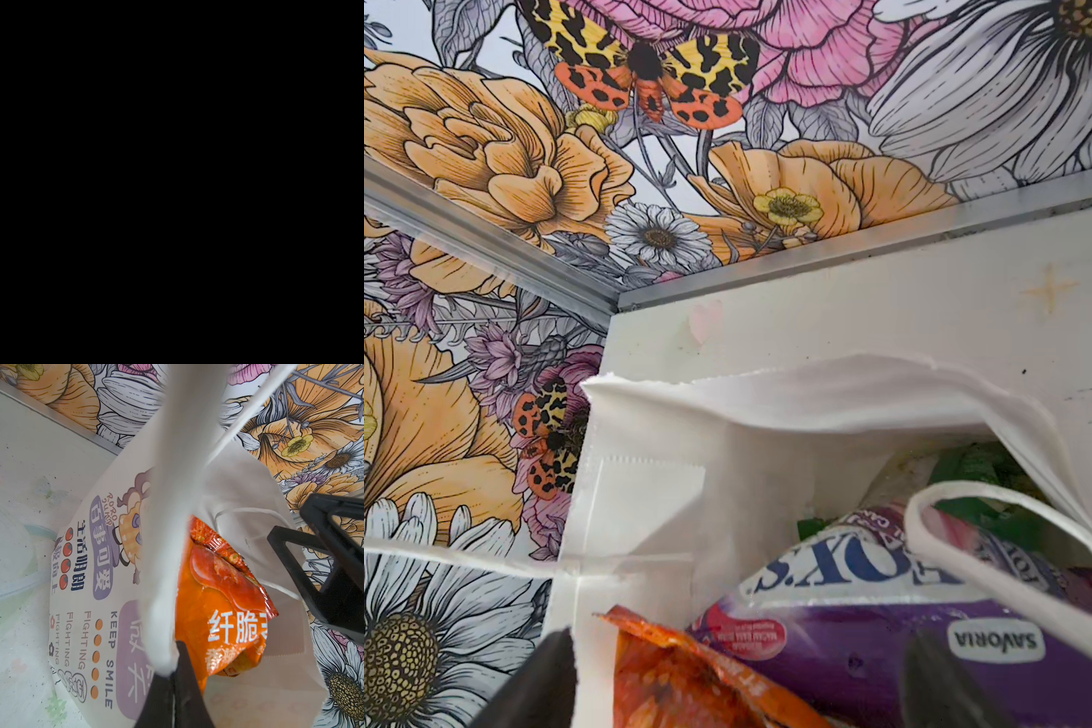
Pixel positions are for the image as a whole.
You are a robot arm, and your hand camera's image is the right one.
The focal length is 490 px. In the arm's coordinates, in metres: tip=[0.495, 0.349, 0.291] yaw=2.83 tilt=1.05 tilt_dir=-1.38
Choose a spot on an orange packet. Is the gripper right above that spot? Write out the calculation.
Orange packet: at (695, 711)
Going straight down, the gripper lands at: (886, 639)
Gap right in the picture ≈ -0.044 m
Gap up in the picture ≈ -0.017 m
Picture right, in the arm's axes = (cos(yaw), sin(yaw)) = (cos(2.83), sin(2.83)) = (-0.952, 0.307)
Picture up, in the arm's axes = (-sin(yaw), cos(yaw)) = (-0.307, -0.952)
Move = gap right · picture right + gap up · picture up = -0.044 · (-0.952, 0.307) + (-0.017) · (-0.307, -0.952) = (0.047, 0.003) m
New position = tip + move = (0.495, 0.349) + (0.047, 0.003) = (0.542, 0.352) m
Distance to move = √(0.047² + 0.003²) = 0.047 m
Lined up (within 0.02 m)? 0.047 ≥ 0.02, so no
